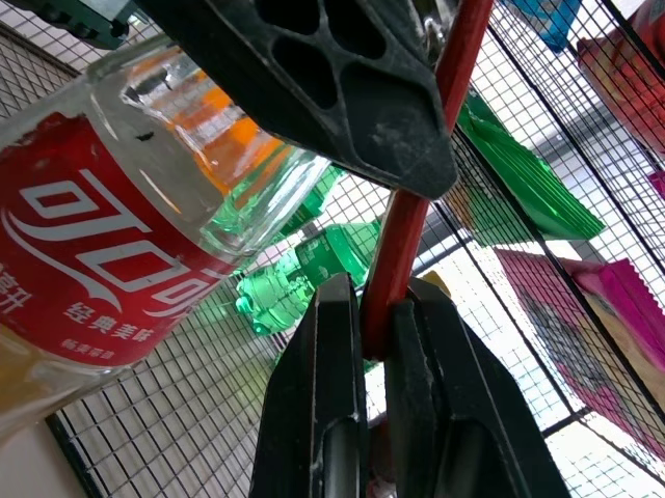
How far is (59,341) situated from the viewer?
85 millimetres

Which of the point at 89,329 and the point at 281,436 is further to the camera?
the point at 89,329

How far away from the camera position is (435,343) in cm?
6.9

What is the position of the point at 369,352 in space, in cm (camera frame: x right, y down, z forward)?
(0.8, 2.0, 8.2)

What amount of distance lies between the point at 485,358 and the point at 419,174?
0.033 metres

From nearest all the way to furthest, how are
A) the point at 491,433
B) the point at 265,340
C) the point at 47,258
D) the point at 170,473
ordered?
the point at 491,433
the point at 47,258
the point at 170,473
the point at 265,340

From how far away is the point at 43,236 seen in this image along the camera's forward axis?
0.255 feet

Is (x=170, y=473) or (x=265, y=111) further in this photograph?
(x=170, y=473)

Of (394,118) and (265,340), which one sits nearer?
(394,118)

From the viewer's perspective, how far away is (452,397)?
0.201 ft

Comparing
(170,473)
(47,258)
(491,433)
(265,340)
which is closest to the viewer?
(491,433)

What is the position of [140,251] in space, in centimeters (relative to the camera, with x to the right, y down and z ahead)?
(-3.8, 0.0, 8.2)

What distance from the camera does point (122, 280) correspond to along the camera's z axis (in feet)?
0.277

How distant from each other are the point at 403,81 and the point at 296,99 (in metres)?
0.017

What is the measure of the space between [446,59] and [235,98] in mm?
42

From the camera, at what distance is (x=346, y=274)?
0.096 meters

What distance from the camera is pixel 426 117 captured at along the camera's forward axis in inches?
2.59

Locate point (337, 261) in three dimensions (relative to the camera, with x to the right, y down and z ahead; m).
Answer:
(0.008, 0.010, 0.338)

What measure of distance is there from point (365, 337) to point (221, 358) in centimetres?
19.3

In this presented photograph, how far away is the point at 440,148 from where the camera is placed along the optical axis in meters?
0.067

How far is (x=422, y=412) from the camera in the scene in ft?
0.202

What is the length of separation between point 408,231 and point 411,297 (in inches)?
0.57
